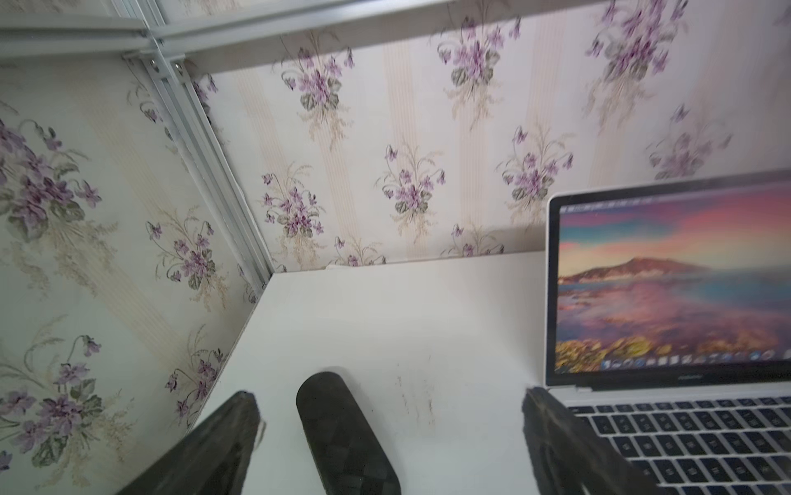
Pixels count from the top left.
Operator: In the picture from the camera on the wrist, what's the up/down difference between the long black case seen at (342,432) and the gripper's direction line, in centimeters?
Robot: In the gripper frame, the vertical correction needed to align with the long black case is 19.9 cm down.
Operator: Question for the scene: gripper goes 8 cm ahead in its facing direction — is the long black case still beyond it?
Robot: yes
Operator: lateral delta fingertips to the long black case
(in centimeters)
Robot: To be in line with the long black case, the fingertips should slide 4.9 cm to the left.
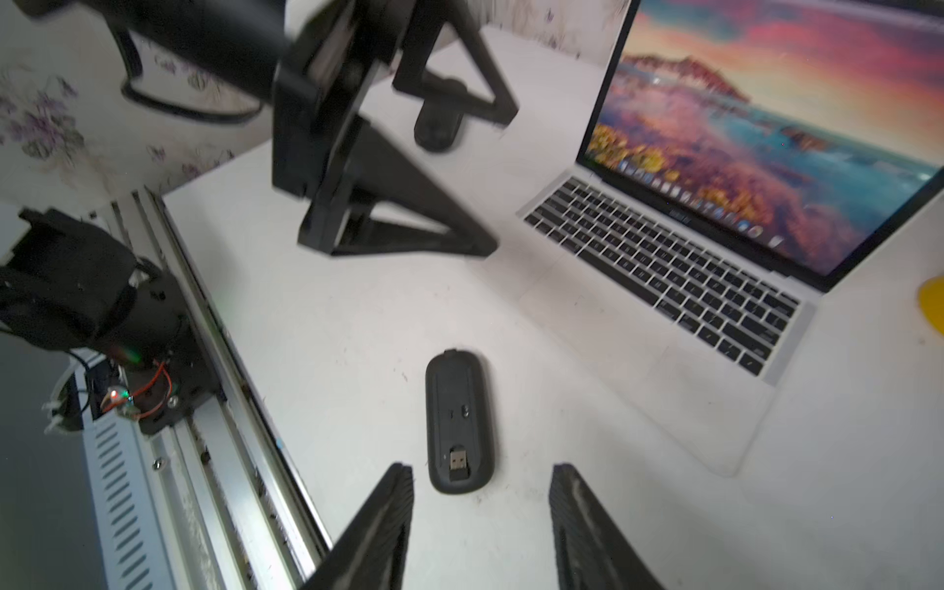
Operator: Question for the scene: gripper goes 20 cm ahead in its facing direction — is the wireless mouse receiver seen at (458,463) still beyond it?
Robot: no
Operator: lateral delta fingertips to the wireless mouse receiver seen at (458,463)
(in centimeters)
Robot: To be in line with the wireless mouse receiver seen at (458,463), the fingertips should slide 1.4 cm to the left.
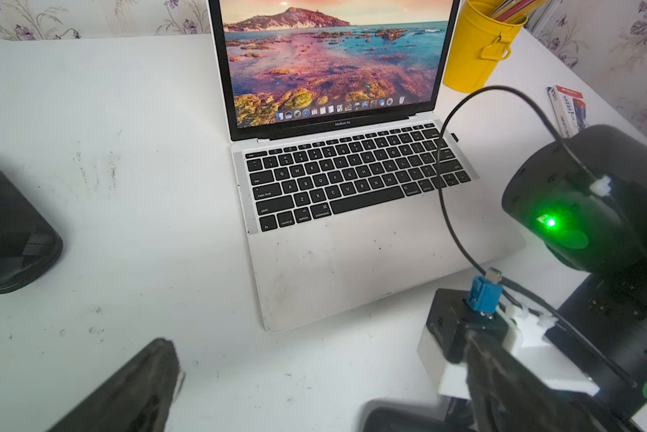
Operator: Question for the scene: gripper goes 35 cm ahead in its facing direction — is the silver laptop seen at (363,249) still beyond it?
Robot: no
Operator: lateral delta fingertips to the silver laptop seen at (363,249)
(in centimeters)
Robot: To be in line with the silver laptop seen at (363,249), the fingertips should slide 4.2 cm to the right.
